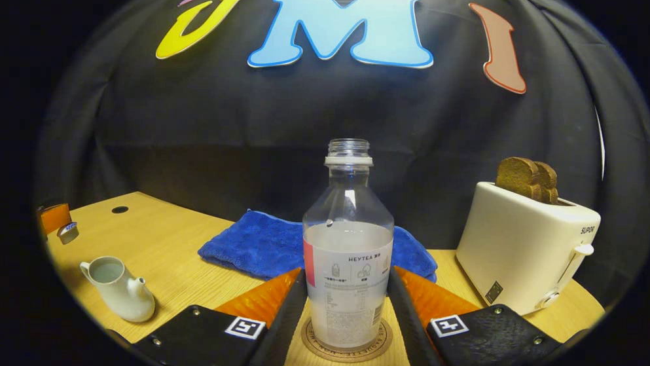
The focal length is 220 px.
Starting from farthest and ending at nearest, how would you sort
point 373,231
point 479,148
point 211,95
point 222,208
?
point 222,208
point 211,95
point 479,148
point 373,231

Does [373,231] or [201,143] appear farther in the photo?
[201,143]

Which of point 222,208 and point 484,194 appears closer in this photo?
point 484,194

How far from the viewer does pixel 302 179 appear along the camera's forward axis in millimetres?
356

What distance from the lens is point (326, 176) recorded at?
1.138 ft

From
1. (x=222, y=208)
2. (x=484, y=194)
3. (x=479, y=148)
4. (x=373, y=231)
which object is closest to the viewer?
(x=373, y=231)

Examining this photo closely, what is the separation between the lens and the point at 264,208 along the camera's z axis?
0.386 meters

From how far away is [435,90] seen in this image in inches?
11.19

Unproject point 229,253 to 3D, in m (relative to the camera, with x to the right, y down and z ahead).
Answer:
(-0.134, 0.109, 0.250)

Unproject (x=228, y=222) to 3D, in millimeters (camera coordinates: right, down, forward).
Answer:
(-211, 95, 409)

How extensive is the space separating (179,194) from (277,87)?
0.372 m

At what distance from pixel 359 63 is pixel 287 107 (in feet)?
0.491

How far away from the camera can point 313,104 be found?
32.2 cm

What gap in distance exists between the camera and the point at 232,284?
21.7 centimetres

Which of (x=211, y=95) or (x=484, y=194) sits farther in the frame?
(x=211, y=95)

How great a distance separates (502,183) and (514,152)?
16.9 centimetres

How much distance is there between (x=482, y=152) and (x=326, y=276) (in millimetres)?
362

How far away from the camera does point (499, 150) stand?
0.286m

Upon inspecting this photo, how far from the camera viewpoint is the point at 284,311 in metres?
0.082

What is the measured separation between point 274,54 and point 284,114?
145 millimetres

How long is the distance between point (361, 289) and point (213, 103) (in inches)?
16.92

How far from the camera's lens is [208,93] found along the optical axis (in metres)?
0.345

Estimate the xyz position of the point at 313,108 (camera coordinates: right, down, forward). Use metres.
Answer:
(-0.021, -0.139, 0.324)
